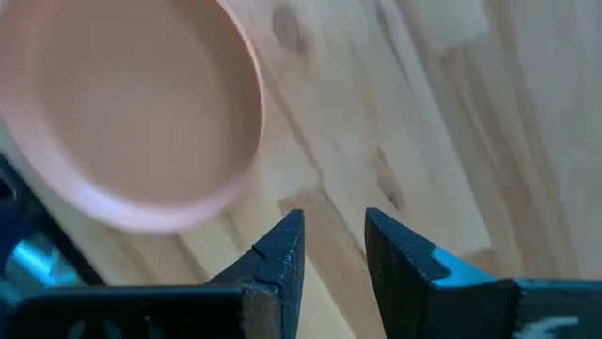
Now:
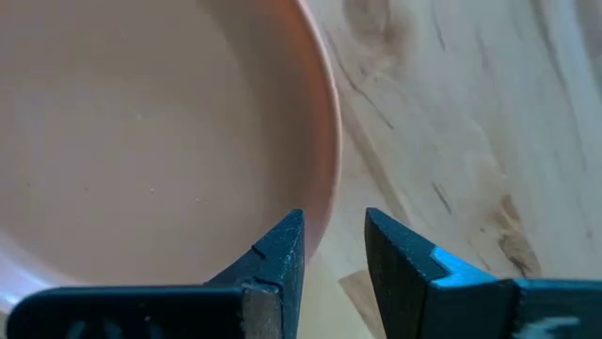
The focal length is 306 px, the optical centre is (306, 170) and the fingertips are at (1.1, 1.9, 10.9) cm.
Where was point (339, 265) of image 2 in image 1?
[276, 187]
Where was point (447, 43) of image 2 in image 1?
[334, 52]
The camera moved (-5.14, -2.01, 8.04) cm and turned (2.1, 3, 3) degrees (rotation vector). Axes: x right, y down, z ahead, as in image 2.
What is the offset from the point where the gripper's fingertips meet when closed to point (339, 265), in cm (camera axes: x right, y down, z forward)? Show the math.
Match in image 1: (276, 187)
Lens distortion: small
With the camera's turn undone = (276, 187) rotated by (-2.1, -3, -3) degrees = (261, 200)
Disparity in x = 261 - 339 = -78 px
Pixels from centre = 261 - 306 = -45 px
Depth = (focal length * move right - pixels from centre * move ahead) / disparity = (306 * (-5.14) - (-45) * 8.04) / (-78) = (-1572.84 - (-361.8)) / (-78) = -1211.04 / (-78) = 15.5 cm
Right of the camera = (x - centre x) * depth / focal length = (339 - 306) * 15.5 / 306 = 1.7 cm
Down from the camera = (y - centre y) * depth / focal length = (265 - 170) * 15.5 / 306 = 4.8 cm
From the fingertips = (right, down, depth) - fingertips = (1.7, 4.8, 15.5) - (1.1, 1.9, 10.9) = (0.6, 2.9, 4.6) cm
If I closed now, would that point be between the fingertips? no
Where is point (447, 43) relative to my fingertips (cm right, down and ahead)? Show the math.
Match in image 1: (334, 52)
Lens distortion: small
With the camera's turn undone = (334, 52) rotated by (-2.1, -3, -3) degrees = (312, 64)
Disparity in x = 312 - 447 = -135 px
Pixels from centre = 312 - 306 = 6 px
Depth = (focal length * move right - pixels from centre * move ahead) / disparity = (306 * (-5.14) - 6 * 8.04) / (-135) = (-1572.84 - 48.24) / (-135) = -1621.08 / (-135) = 12.0 cm
Right of the camera = (x - centre x) * depth / focal length = (447 - 306) * 12.0 / 306 = 5.5 cm
Down from the camera = (y - centre y) * depth / focal length = (43 - 170) * 12.0 / 306 = -5.0 cm
From the fingertips = (right, down, depth) - fingertips = (5.5, -5.0, 12.0) - (1.1, 1.9, 10.9) = (4.4, -6.9, 1.1) cm
If I closed now, would that point be between the fingertips? no
